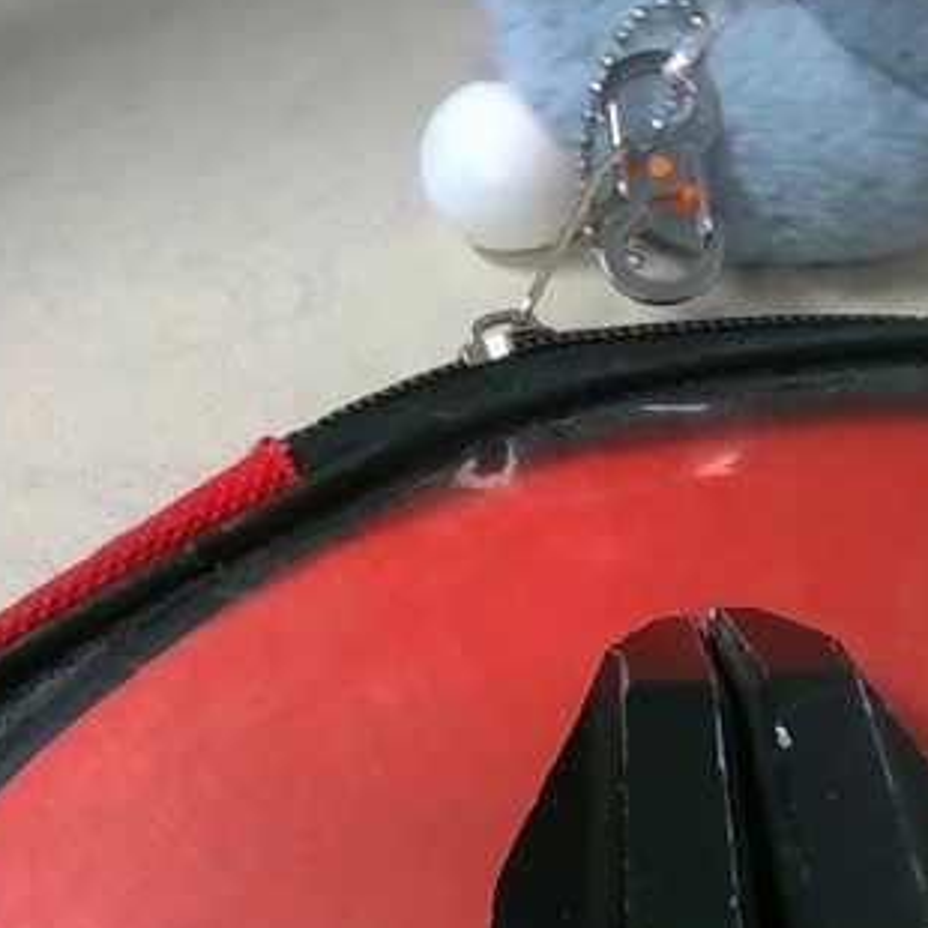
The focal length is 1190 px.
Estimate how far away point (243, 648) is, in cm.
11.1
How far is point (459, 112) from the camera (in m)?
0.15
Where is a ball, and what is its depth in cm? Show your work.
Location: (498, 178)
Edge pixels: (435, 112), (558, 235)
Apparent span = √((558 − 435)² + (235 − 112)²) = 174 px
True span ≈ 2.3 cm
Depth = focal length × true span ÷ apparent span = 1190 × 2.3 ÷ 174 = 15.7 cm
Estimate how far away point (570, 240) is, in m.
0.15
